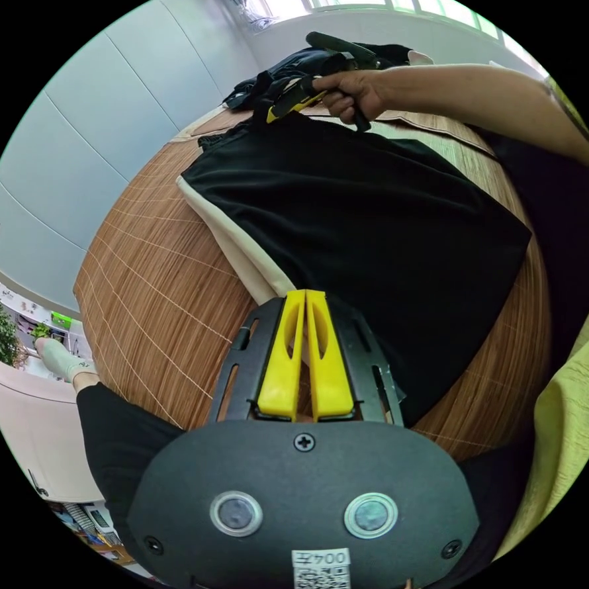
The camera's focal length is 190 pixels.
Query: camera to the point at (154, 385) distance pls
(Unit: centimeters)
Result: 21.9 centimeters
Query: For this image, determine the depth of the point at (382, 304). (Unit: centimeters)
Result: 17.4 centimeters
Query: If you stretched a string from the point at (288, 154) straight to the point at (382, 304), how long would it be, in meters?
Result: 0.280 meters
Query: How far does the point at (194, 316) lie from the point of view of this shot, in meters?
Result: 0.232 meters
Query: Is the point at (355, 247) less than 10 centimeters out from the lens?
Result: No
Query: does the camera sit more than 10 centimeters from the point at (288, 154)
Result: Yes
